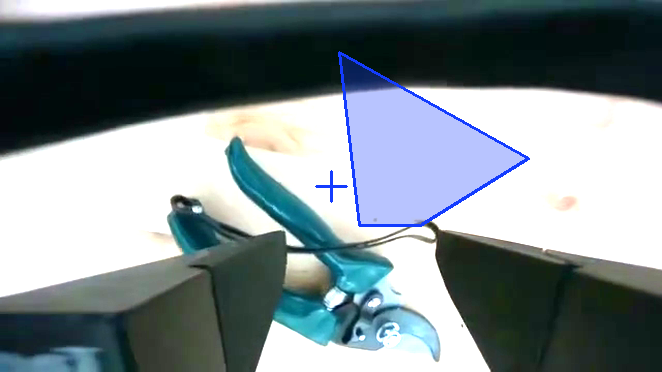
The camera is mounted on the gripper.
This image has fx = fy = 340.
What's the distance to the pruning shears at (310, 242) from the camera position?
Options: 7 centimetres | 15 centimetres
15 centimetres
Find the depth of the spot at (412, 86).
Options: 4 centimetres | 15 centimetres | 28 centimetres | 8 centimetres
15 centimetres
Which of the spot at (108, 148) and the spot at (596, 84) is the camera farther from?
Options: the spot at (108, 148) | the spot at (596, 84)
the spot at (596, 84)
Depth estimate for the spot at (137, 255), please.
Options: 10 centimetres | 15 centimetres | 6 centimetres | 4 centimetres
15 centimetres
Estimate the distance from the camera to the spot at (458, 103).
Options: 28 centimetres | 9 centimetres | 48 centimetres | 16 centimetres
16 centimetres
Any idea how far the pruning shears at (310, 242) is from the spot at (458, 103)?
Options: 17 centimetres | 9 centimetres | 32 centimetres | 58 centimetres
9 centimetres
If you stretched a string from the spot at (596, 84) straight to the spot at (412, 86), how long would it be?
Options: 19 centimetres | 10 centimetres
10 centimetres
